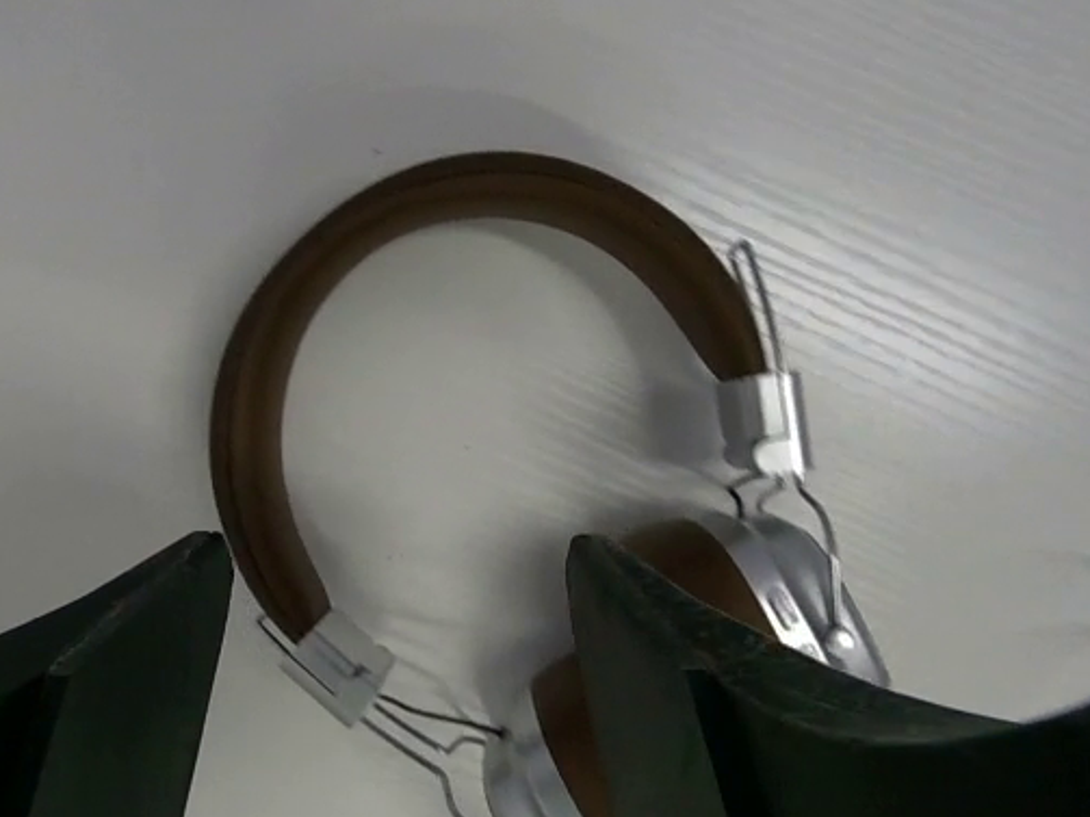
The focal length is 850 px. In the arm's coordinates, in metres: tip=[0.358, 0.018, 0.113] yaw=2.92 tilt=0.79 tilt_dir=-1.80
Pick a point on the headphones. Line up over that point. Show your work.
Headphones: pixel (759, 568)
Spot straight below the gripper: (406, 477)
Error right in the picture ~ 0.086 m
Error up in the picture ~ -0.017 m
Picture right, in the arm's axes = (cos(yaw), sin(yaw)) = (cos(2.92), sin(2.92)) = (-0.976, 0.220)
Picture up, in the arm's axes = (-sin(yaw), cos(yaw)) = (-0.220, -0.976)
Move = error right * picture right + error up * picture up = 0.086 * (-0.976, 0.220) + (-0.017) * (-0.220, -0.976) = (-0.080, 0.036) m
Target = tip + move = (0.358, 0.018) + (-0.080, 0.036) = (0.278, 0.054) m
Distance to move = sqrt((-0.080)**2 + 0.036**2) = 0.088 m
Already lined up (within 0.02 m)? 0.088 >= 0.02, so no
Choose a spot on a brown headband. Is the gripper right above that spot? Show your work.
Brown headband: pixel (566, 196)
Spot straight below the gripper: (406, 477)
Error right in the picture ~ 0.043 m
Error up in the picture ~ 0.075 m
Picture right, in the arm's axes = (cos(yaw), sin(yaw)) = (cos(2.92), sin(2.92)) = (-0.976, 0.220)
Picture up, in the arm's axes = (-sin(yaw), cos(yaw)) = (-0.220, -0.976)
Move = error right * picture right + error up * picture up = 0.043 * (-0.976, 0.220) + 0.075 * (-0.220, -0.976) = (-0.058, -0.064) m
Target = tip + move = (0.358, 0.018) + (-0.058, -0.064) = (0.300, -0.046) m
Distance to move = sqrt((-0.058)**2 + (-0.064)**2) = 0.086 m
Lined up (within 0.02 m)? 0.086 >= 0.02, so no
